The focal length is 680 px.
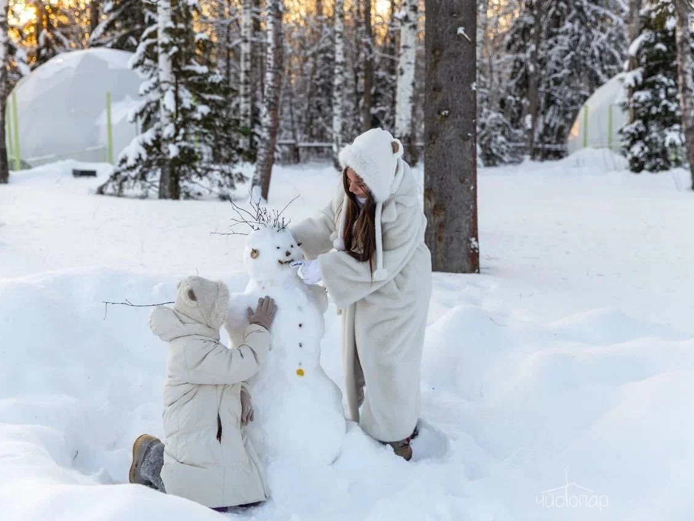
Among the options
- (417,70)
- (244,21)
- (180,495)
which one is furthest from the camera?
(417,70)

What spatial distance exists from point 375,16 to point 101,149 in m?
14.5

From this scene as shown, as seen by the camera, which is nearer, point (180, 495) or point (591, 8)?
point (180, 495)

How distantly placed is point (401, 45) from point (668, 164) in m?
8.06

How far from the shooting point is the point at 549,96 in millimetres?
27879

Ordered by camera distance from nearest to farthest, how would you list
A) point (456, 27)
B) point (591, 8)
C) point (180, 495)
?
point (180, 495) < point (456, 27) < point (591, 8)

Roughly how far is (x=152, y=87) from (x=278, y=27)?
10.3 ft

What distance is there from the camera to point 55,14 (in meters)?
29.7

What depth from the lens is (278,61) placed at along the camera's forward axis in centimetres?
1288

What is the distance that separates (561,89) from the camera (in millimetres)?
27457

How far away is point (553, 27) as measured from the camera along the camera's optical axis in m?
27.2

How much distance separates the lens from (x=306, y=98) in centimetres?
3375

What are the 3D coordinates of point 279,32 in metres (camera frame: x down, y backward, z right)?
(-4.31, -12.87, -1.27)

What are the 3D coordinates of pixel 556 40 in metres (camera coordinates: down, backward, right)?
(-8.73, -27.02, 8.32)

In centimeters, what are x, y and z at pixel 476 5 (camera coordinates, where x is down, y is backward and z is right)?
(-253, -674, 128)

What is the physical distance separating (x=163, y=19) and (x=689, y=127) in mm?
11042

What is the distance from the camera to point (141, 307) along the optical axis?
16.3 feet

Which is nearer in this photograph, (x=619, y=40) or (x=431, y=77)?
(x=431, y=77)

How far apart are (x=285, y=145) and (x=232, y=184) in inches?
515

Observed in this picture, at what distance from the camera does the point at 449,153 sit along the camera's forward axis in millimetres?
6592

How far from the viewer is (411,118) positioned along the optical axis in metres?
16.4

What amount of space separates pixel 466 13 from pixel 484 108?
1942 centimetres

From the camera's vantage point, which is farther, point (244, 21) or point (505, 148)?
point (505, 148)
